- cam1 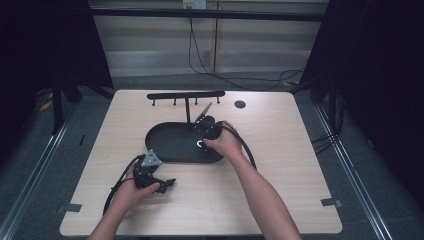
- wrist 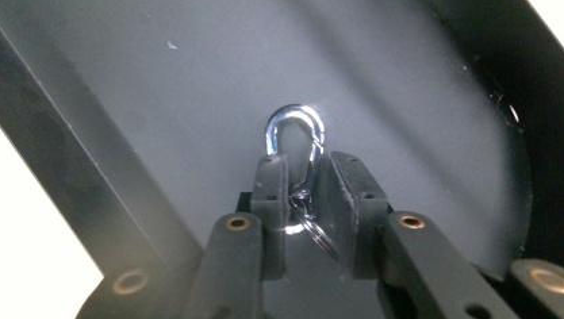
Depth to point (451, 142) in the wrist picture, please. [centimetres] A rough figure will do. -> approx. 12 centimetres
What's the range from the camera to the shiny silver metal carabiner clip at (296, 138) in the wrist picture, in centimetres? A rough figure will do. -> approx. 12 centimetres
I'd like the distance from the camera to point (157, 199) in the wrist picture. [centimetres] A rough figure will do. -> approx. 12 centimetres
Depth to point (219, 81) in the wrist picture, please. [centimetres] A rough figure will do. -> approx. 12 centimetres
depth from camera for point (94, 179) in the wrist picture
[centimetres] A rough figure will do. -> approx. 12 centimetres
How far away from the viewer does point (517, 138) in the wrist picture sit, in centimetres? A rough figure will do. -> approx. 11 centimetres
